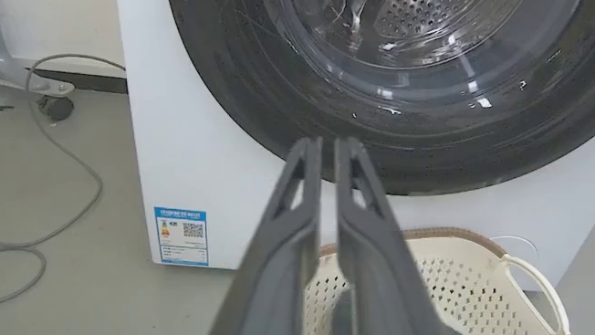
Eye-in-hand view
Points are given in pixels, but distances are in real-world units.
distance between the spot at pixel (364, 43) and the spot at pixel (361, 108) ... 7.6cm
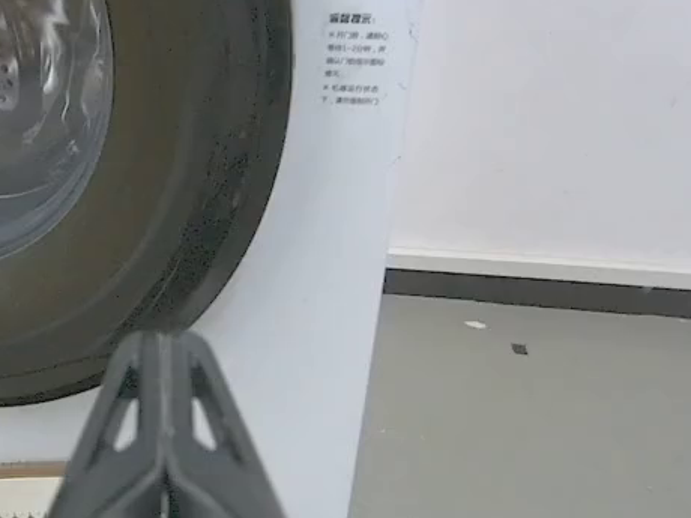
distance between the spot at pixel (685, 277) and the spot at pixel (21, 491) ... 86.0cm
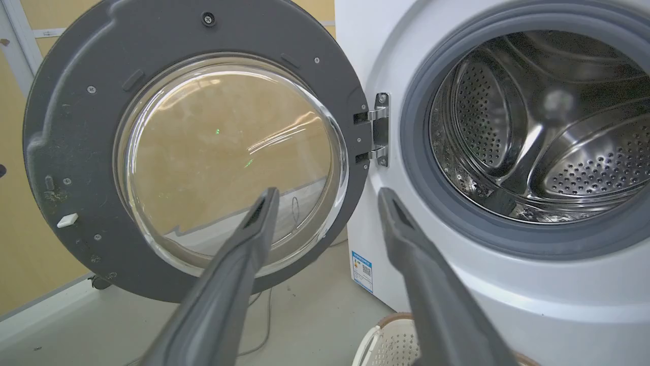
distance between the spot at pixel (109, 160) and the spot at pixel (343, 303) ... 63.1cm
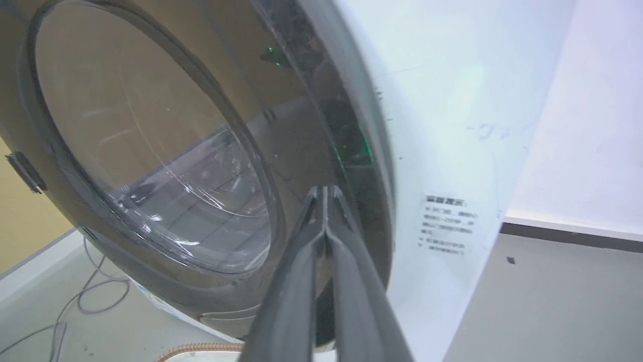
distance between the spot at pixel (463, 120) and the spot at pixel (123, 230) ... 43.0cm
